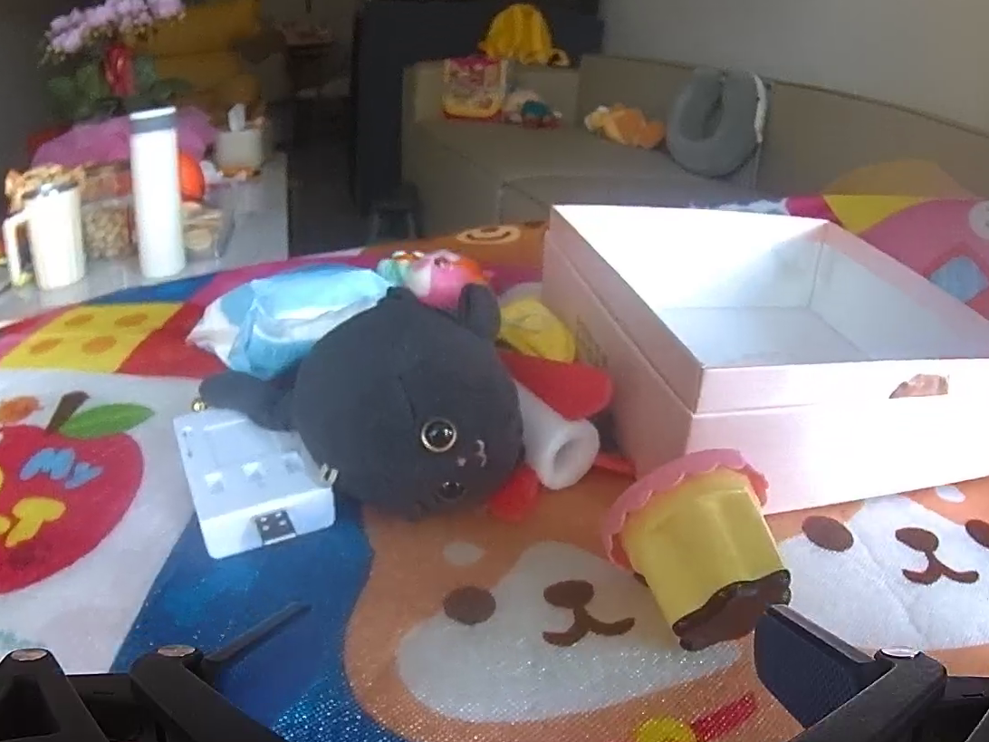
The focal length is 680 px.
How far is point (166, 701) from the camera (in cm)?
7.6
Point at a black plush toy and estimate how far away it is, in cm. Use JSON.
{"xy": [405, 398], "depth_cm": 20.7}
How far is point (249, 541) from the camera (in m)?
0.22
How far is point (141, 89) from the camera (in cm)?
129.9
